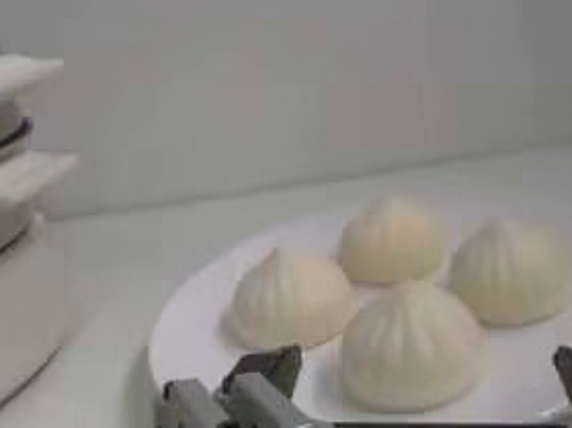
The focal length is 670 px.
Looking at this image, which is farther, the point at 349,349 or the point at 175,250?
the point at 175,250

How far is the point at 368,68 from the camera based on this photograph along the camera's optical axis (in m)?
0.69

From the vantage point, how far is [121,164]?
75.2 centimetres

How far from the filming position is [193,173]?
745 mm

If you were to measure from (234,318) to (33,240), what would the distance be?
139 mm

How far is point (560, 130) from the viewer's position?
27.72 inches

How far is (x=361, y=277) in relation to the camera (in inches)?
18.55

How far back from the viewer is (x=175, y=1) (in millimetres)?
688

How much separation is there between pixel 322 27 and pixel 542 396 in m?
0.46

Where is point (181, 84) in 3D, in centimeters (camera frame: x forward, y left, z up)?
(71.7, 10.4, 13.3)

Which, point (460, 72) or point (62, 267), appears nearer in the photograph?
point (62, 267)

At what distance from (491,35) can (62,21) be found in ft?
1.41

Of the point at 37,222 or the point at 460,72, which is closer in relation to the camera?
the point at 37,222

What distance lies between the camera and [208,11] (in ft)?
2.26

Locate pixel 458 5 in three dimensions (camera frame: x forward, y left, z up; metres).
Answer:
(0.663, -0.176, 0.214)

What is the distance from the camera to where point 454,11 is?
666 mm

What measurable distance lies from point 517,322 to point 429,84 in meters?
0.37

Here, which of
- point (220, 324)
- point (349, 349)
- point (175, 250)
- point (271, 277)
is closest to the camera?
point (349, 349)

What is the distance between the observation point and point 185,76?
2.343 feet

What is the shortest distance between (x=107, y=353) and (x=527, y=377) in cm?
28.7

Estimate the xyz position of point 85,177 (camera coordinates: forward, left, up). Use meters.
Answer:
(0.754, 0.208, 0.039)

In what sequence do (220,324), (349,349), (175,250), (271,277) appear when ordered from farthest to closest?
(175,250)
(220,324)
(271,277)
(349,349)

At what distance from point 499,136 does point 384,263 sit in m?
0.33
